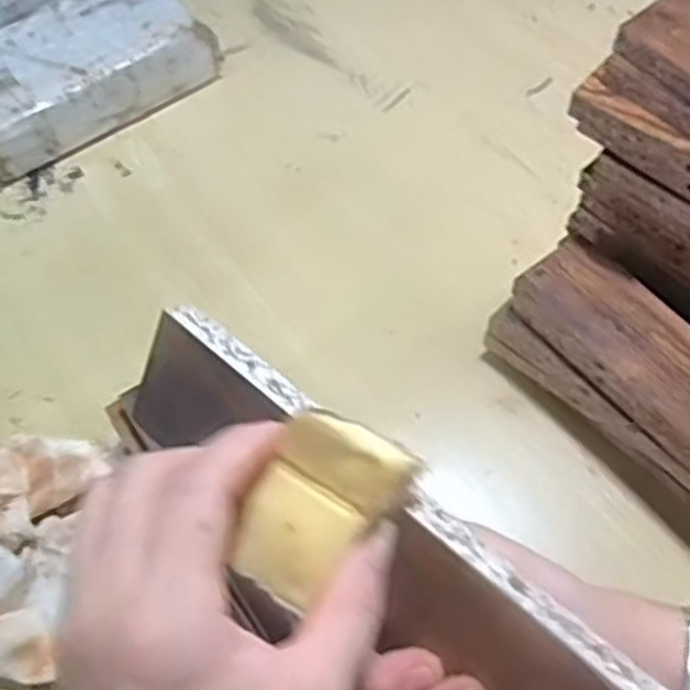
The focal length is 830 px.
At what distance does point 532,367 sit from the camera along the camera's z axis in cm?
55.8

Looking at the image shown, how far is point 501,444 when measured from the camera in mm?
559

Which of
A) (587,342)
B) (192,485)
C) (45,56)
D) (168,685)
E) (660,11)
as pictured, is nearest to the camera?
(168,685)

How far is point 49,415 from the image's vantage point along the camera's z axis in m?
0.574

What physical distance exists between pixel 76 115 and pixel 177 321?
0.411 meters

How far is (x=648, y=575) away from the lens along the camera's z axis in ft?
1.680

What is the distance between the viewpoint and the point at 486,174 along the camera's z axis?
0.691 m

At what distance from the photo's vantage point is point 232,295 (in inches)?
23.39

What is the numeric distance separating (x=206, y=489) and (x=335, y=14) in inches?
25.59

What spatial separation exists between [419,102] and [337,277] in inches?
8.17

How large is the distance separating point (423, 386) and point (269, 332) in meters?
0.114

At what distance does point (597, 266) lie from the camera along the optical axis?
0.519m

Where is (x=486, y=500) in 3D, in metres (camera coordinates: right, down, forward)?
(0.092, 0.102, 0.537)

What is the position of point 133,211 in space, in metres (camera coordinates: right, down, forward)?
(-0.166, -0.105, 0.661)

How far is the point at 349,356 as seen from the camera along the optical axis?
58.7 cm

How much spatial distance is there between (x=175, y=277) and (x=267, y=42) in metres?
0.277

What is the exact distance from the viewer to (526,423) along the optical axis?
1.857 feet

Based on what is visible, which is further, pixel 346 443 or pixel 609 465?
pixel 609 465

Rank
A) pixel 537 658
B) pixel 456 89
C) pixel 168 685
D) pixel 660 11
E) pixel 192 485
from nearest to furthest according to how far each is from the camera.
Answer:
pixel 168 685
pixel 192 485
pixel 537 658
pixel 660 11
pixel 456 89

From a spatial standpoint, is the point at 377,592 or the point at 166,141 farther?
the point at 166,141

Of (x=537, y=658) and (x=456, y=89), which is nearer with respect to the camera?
(x=537, y=658)

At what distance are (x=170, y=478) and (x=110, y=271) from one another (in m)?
0.412

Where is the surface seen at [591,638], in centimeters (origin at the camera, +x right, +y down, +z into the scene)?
(8.0, 9.6, 26.5)
